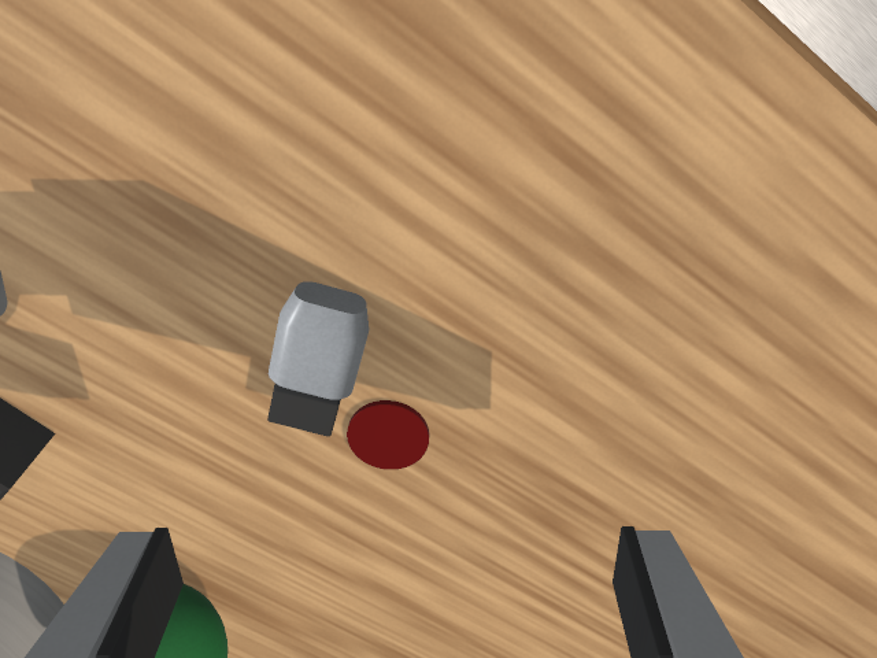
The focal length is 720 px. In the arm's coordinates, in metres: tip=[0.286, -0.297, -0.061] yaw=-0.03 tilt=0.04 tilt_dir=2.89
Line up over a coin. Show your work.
Coin: at (388, 435)
Where the gripper would land: (412, 424)
Error right in the image ≈ -0.006 m
Error up in the image ≈ -0.003 m
Image right, in the arm's axes = (cos(yaw), sin(yaw)) = (cos(-0.03), sin(-0.03)) = (1.000, -0.030)
Image up, in the arm's axes = (-sin(yaw), cos(yaw)) = (0.030, 1.000)
Move = error right × image right + error up × image up = -0.006 × (1.000, -0.030) + (-0.003) × (0.030, 1.000) = (-0.006, -0.003) m
Goal = tip + move = (0.286, -0.297) + (-0.006, -0.003) = (0.280, -0.300) m
Distance to move = √((-0.006)² + (-0.003)²) = 0.007 m
Lined up already (within 0.02 m)? 0.007 < 0.02, so yes
